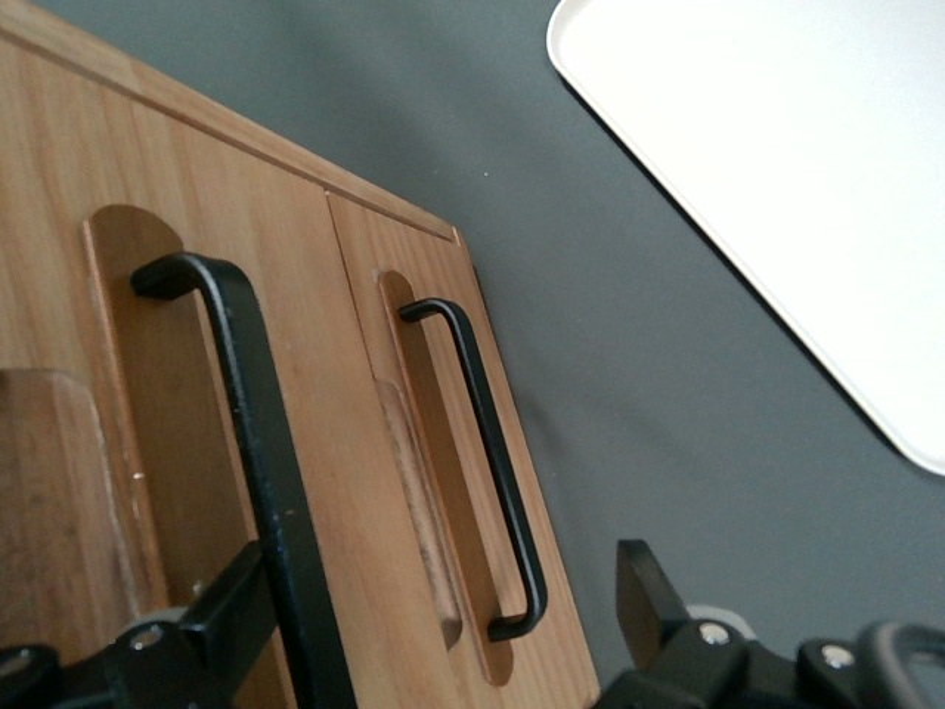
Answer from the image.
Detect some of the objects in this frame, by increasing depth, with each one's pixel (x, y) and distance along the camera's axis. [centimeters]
wooden cabinet: [123, 491]; 12.9 cm
white tray: [806, 139]; 33.0 cm

